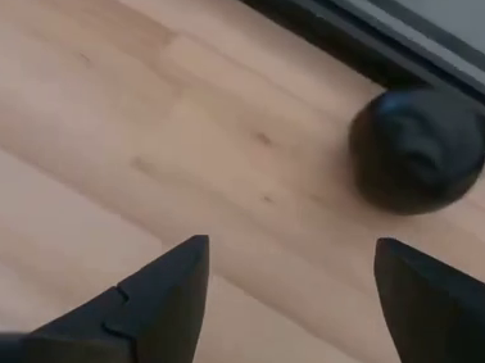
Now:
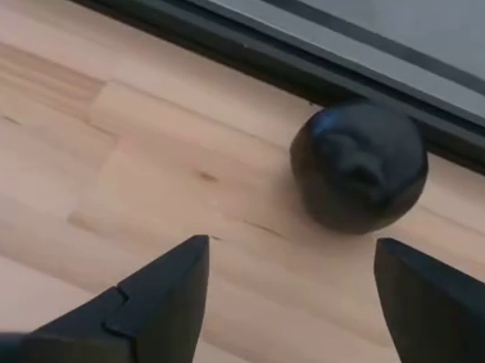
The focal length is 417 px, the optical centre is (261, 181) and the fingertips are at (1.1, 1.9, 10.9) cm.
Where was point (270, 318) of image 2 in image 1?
[306, 279]
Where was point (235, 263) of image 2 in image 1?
[278, 223]
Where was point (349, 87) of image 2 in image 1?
[414, 72]
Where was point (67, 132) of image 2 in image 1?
[134, 77]
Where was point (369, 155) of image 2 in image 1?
[431, 141]
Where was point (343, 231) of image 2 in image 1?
[389, 210]
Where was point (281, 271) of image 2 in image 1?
[323, 238]
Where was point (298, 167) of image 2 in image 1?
[355, 143]
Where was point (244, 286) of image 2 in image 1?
[286, 247]
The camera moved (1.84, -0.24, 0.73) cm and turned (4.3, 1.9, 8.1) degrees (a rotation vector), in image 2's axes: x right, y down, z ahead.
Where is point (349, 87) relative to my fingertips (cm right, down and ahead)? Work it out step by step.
In image 1: (414, 72)
Lens distortion: small
With the camera's turn undone = (414, 72) rotated by (-4.3, -1.9, -8.1) degrees = (382, 87)
Shift in x = 382 - 349 = 33 px
Pixels from centre = 382 - 261 = 121 px
Depth = (focal length · move right - pixels from centre · move ahead) / shift = (417 · 1.84 - 121 · 0.73) / 33 = (767.28 - 88.33) / 33 = 678.95 / 33 = 20.6 cm
Right of the camera = (x - centre x) · depth / focal length = (349 - 261) · 20.6 / 417 = 4.3 cm
Down from the camera = (y - centre y) · depth / focal length = (87 - 181) · 20.6 / 417 = -4.6 cm
Offset = (right, down, depth) - fingertips = (4.3, -4.6, 20.6) - (1.1, 1.9, 10.9) = (3.2, -6.5, 9.7) cm
Between the fingers? no
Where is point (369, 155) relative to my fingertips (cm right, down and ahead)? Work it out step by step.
In image 1: (431, 141)
Lens distortion: small
With the camera's turn undone = (431, 141) rotated by (-4.3, -1.9, -8.1) degrees = (409, 151)
Shift in x = 409 - 369 = 40 px
Pixels from centre = 409 - 261 = 148 px
Depth = (focal length · move right - pixels from centre · move ahead) / shift = (417 · 1.84 - 148 · 0.73) / 40 = (767.28 - 108.04) / 40 = 659.24 / 40 = 16.5 cm
Right of the camera = (x - centre x) · depth / focal length = (369 - 261) · 16.5 / 417 = 4.3 cm
Down from the camera = (y - centre y) · depth / focal length = (155 - 181) · 16.5 / 417 = -1.0 cm
Offset = (right, down, depth) - fingertips = (4.3, -1.0, 16.5) - (1.1, 1.9, 10.9) = (3.2, -2.9, 5.6) cm
Between the fingers? no
